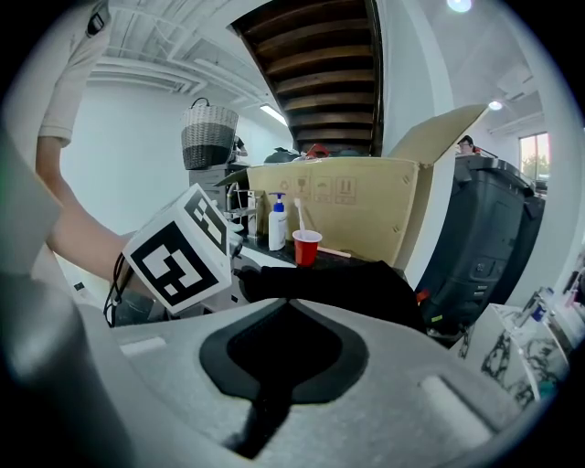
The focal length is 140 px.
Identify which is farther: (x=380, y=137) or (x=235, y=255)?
(x=380, y=137)

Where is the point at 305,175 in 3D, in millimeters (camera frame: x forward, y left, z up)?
(361, -44, 151)

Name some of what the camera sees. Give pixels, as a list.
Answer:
- dark bin (494,238)

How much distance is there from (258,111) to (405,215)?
3.33 m

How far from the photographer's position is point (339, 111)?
1.37m

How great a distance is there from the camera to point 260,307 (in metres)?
0.09

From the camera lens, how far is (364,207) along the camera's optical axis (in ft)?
1.05

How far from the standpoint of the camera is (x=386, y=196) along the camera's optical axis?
282mm

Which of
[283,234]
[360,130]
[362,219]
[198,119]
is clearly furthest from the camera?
[360,130]

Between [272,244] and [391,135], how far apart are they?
1597 millimetres

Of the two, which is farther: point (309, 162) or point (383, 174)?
point (309, 162)

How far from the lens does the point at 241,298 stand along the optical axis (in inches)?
4.99

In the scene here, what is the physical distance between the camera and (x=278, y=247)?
0.42m

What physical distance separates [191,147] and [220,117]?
0.27 meters

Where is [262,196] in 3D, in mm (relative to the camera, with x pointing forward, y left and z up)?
(466, 93, 121)

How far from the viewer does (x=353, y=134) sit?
62.09 inches

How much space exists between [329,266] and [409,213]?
243mm

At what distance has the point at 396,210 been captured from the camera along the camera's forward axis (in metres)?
0.28
